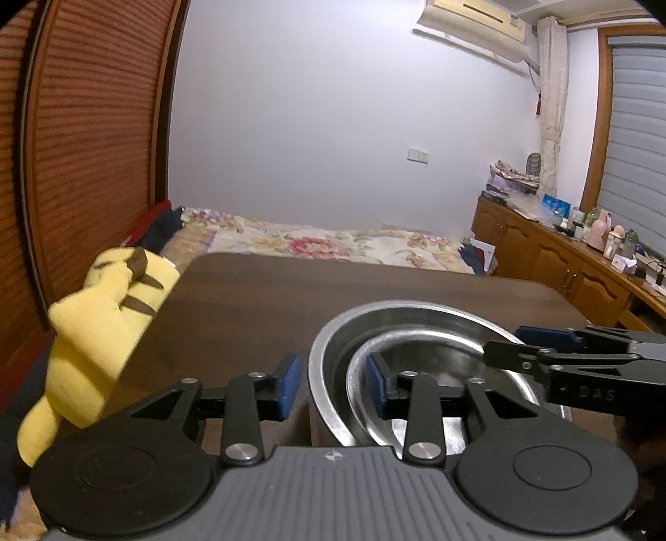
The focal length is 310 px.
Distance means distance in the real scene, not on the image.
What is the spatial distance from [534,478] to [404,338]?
176 mm

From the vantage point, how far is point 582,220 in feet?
4.945

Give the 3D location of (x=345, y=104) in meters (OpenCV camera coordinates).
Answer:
(0.052, -1.284, 1.868)

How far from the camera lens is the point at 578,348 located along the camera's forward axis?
186 millimetres

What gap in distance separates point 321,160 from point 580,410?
2116 millimetres

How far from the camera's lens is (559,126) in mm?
1619

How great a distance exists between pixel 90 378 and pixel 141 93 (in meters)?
1.011

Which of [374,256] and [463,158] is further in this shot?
[463,158]

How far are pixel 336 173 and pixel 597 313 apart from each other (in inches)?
73.24

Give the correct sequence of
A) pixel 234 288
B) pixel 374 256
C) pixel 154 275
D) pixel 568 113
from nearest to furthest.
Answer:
pixel 234 288 → pixel 154 275 → pixel 374 256 → pixel 568 113

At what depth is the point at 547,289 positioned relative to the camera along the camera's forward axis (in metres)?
0.549

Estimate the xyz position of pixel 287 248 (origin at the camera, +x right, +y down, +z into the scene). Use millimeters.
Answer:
(-200, -172, 1235)

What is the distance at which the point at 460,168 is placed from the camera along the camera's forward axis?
7.055ft

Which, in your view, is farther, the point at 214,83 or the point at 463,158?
the point at 463,158

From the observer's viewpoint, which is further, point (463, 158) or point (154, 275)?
point (463, 158)

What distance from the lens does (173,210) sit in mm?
1200

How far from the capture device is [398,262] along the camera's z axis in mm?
1283

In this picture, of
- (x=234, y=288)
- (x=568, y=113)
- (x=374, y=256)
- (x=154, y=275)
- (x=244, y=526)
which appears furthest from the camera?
(x=568, y=113)

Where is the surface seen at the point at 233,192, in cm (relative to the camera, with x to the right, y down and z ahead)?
(-75.1, -70.9, 207.9)

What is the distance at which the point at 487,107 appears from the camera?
1.913 metres

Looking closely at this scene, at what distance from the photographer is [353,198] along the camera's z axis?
2.206m

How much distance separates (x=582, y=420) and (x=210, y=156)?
233.3 centimetres

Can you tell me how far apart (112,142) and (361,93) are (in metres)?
1.688
